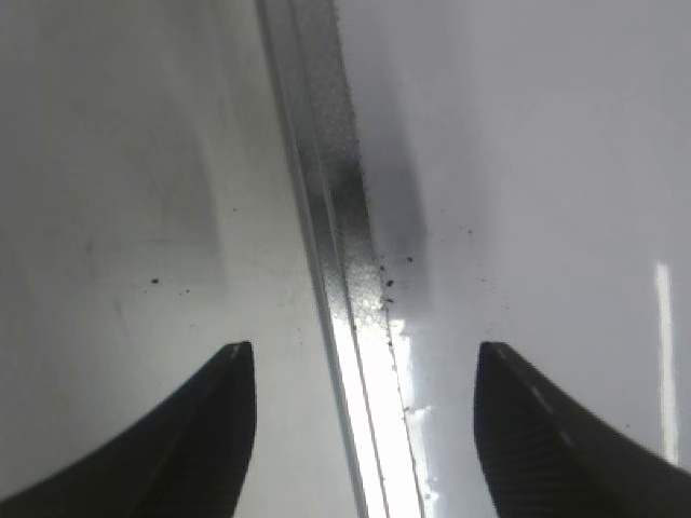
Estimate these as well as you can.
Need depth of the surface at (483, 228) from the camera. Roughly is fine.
That's 16 cm.
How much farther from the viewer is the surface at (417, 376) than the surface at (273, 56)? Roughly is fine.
I'd say 2 cm.
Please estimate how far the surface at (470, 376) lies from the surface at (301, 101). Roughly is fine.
About 10 cm apart.
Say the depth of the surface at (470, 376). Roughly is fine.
Looks like 17 cm.
